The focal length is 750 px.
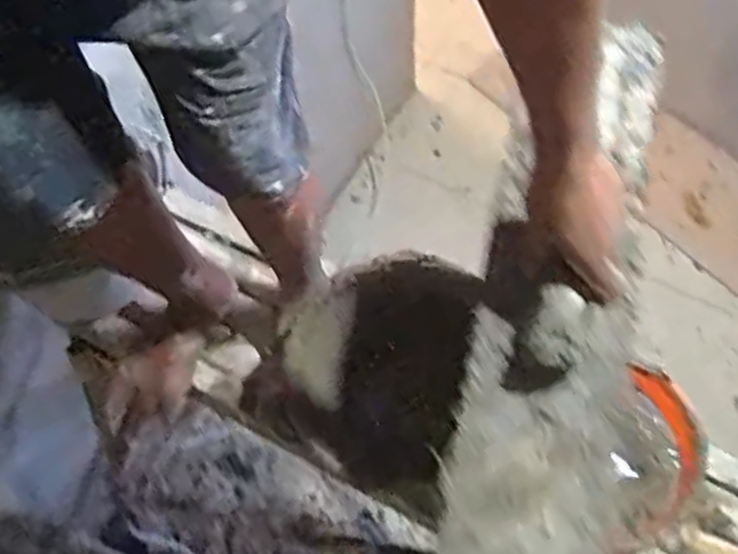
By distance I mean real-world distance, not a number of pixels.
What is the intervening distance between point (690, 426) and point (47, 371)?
1.25 m

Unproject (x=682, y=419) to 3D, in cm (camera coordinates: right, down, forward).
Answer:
(39.6, 18.0, 92.5)

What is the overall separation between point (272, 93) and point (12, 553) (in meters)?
1.41

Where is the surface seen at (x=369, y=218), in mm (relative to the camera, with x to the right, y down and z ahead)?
(5, -230, 2917)

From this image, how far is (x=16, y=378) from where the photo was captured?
1.57 metres

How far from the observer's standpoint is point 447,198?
2.87 meters

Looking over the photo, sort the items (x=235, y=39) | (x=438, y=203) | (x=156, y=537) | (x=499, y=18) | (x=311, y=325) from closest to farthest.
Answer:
(x=499, y=18) < (x=235, y=39) < (x=311, y=325) < (x=156, y=537) < (x=438, y=203)

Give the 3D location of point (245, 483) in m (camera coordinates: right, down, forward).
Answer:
(-0.371, 0.632, 2.415)

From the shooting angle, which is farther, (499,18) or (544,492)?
(544,492)

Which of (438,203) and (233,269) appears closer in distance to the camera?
(233,269)

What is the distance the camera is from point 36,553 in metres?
1.72

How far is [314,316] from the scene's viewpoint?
97.7 cm

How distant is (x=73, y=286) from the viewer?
119.7 cm

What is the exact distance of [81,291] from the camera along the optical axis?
1200 millimetres

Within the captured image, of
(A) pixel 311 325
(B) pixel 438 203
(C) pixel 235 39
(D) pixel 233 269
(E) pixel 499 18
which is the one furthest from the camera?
(B) pixel 438 203

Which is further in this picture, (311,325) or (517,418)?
(311,325)

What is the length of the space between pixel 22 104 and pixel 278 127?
219 millimetres

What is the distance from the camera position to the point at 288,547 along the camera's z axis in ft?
7.62

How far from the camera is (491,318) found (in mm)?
663

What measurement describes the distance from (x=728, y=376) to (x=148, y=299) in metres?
2.10

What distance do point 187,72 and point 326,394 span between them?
0.52 metres

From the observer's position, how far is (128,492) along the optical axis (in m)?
1.85

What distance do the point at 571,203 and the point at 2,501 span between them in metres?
1.59
